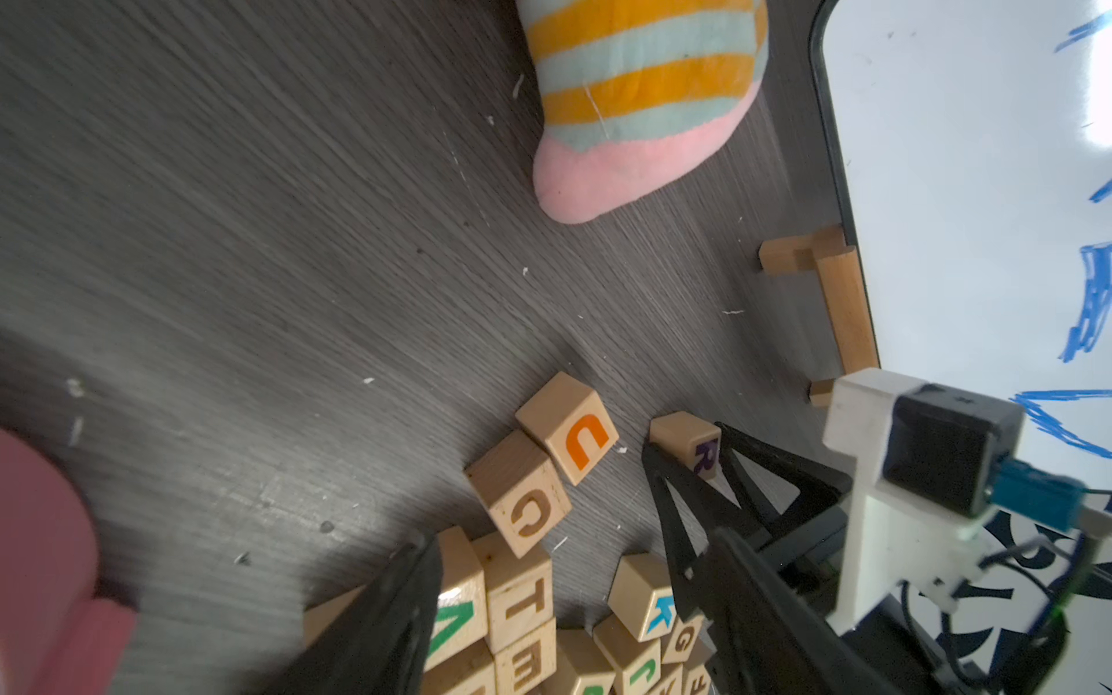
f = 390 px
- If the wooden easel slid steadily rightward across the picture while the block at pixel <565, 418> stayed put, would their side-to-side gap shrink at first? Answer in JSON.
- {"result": "no"}
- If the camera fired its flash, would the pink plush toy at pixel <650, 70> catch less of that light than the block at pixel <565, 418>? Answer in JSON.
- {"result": "no"}
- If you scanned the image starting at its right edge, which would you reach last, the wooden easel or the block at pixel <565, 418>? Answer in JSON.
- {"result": "the block"}
